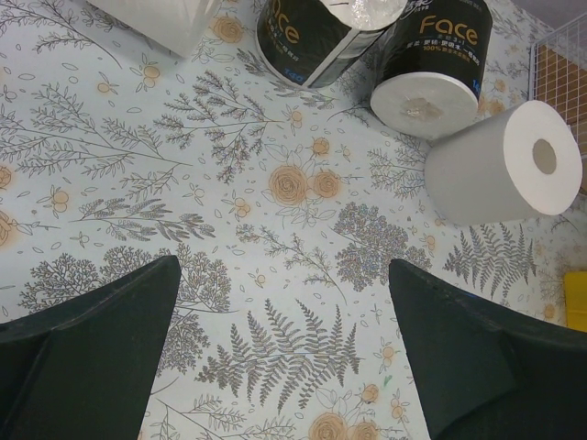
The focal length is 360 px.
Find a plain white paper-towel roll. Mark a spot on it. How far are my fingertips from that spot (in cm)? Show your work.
Where the fingertips would meet: at (282, 266), depth: about 14.9 cm
Plain white paper-towel roll: at (510, 167), depth: about 31.8 cm
Ahead = object depth - fingertip depth = 31.8 - 14.9 = 16.9 cm
Right of the fingertips: about 20.2 cm
Down from the fingertips: about -6.8 cm
Distance = sqrt(ahead^2 + right^2 + down^2) = sqrt(16.9^2 + 20.2^2 + (-6.8)^2) = 27.2 cm
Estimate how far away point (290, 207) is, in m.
0.346
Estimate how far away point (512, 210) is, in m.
0.342
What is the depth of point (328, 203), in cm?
36.2
